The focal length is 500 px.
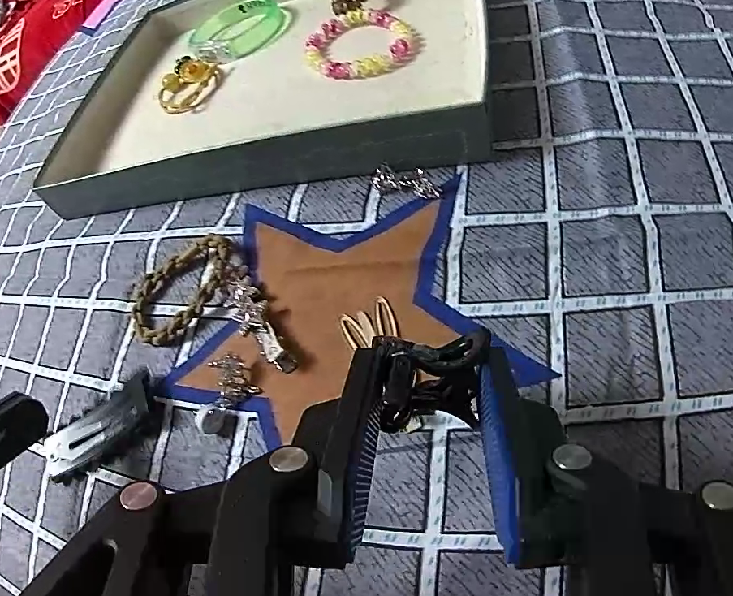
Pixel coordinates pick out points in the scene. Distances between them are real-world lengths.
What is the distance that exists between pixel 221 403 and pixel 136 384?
4.9 centimetres

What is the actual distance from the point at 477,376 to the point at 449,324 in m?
0.064

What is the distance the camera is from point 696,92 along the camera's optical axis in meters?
0.198

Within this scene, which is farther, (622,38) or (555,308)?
(622,38)

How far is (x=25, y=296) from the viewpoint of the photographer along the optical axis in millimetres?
278

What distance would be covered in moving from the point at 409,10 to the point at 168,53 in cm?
21.8

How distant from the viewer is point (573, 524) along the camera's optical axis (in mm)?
63

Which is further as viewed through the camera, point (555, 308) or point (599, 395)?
point (555, 308)

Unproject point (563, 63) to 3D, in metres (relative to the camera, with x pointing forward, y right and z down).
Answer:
(0.229, 0.103, -0.124)

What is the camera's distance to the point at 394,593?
0.145 metres

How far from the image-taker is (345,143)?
0.696 ft

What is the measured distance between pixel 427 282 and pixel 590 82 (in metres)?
0.137

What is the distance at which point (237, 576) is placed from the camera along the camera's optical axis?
5.4 centimetres

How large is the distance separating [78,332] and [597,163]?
0.915 feet

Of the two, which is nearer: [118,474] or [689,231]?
[689,231]

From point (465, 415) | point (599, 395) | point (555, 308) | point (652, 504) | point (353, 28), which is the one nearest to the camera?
point (652, 504)

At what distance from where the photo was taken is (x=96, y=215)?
0.293 m

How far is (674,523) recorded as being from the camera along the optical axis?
0.197ft

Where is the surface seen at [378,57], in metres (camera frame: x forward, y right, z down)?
(0.260, 0.005, -0.135)

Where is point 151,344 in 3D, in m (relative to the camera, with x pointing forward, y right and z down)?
(0.226, -0.104, 0.024)

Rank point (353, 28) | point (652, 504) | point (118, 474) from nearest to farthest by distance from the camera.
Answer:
point (652, 504), point (118, 474), point (353, 28)

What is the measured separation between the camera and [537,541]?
0.062 m

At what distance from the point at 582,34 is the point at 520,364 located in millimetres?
197
